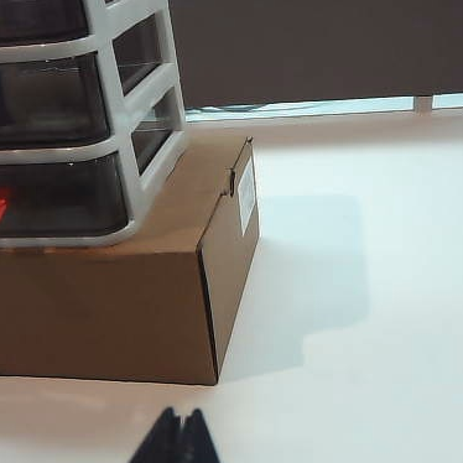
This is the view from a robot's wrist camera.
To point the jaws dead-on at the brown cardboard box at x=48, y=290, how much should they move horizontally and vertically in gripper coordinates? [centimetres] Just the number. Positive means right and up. [-10.3, -12.0]
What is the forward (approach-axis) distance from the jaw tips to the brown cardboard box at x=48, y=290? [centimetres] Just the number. 18.3
